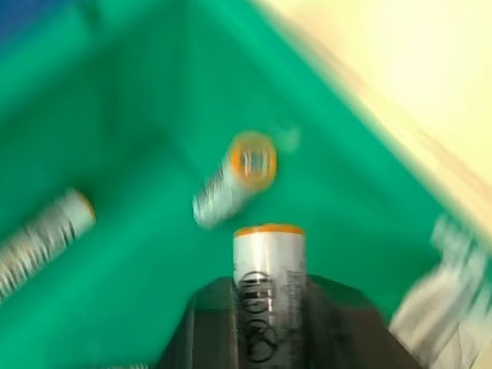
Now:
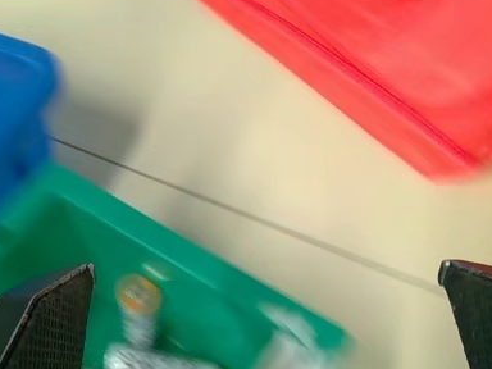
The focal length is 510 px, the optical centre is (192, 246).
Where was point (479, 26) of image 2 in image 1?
out of view
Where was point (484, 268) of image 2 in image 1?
on the gripper
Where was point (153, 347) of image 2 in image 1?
[221, 221]
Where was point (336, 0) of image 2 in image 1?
out of view
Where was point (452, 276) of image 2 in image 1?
on the gripper
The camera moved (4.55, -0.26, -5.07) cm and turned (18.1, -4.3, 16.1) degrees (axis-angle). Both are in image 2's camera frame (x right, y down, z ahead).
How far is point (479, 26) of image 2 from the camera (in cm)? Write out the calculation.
Same point in image 1: out of view, so can't triangulate
Depth by eye ≈ 31.8 cm
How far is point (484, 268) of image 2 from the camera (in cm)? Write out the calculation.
Same point in image 1: it moves with the camera, so can't triangulate
Depth by eye ≈ 9.1 cm
